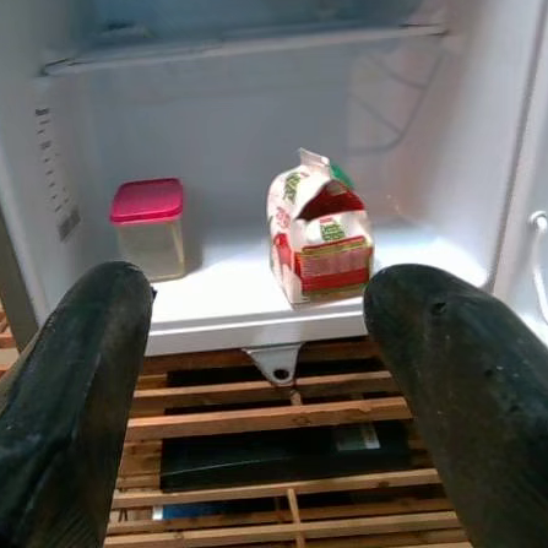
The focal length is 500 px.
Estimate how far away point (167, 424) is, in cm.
34.0
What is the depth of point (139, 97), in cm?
48.2
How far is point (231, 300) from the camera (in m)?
0.398
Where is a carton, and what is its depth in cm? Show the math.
Pixel: (321, 240)
Endpoints: (297, 166), (334, 292)
Apparent size = √((334 - 297)² + (292 - 166)²) = 131 px
Real size ≈ 10.0 cm
Distance = focal length × real size / apparent size = 500 × 10.0 / 131 = 38.2 cm
